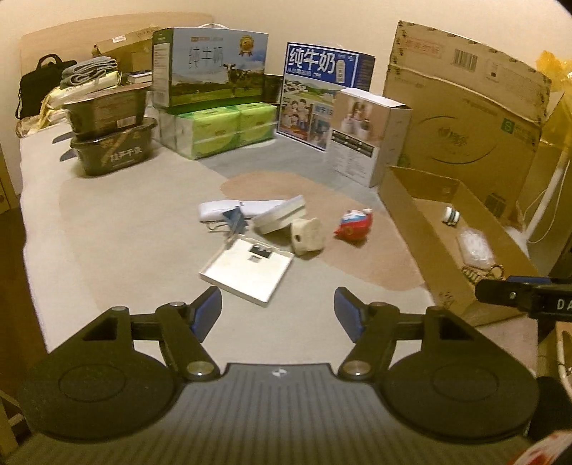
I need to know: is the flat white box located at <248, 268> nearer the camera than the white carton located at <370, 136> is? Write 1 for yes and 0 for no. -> 1
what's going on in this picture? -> a black gripper reaches over a pale surface with a few small items in the middle and various boxes and containers around the edges.
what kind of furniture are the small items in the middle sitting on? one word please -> table
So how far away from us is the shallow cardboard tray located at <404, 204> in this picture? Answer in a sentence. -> Its depth is about 0.413 metres.
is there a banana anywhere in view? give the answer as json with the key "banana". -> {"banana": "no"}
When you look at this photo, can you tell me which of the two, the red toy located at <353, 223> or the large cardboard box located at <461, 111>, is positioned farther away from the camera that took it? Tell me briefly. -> The large cardboard box.
